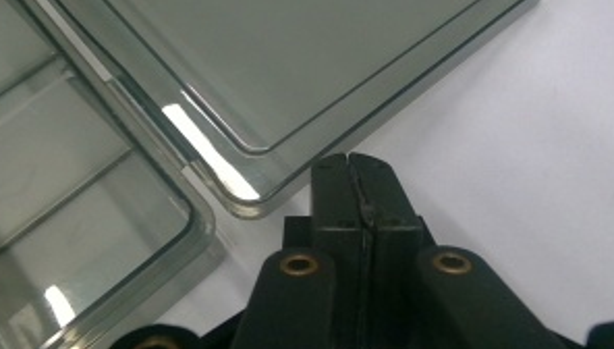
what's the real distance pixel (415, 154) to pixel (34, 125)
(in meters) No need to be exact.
0.10m.
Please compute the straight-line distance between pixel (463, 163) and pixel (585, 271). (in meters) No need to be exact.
0.04m.
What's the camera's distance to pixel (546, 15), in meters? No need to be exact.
0.16m.
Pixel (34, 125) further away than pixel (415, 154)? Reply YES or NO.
NO.
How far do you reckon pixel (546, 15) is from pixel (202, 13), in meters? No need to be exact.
0.12m.
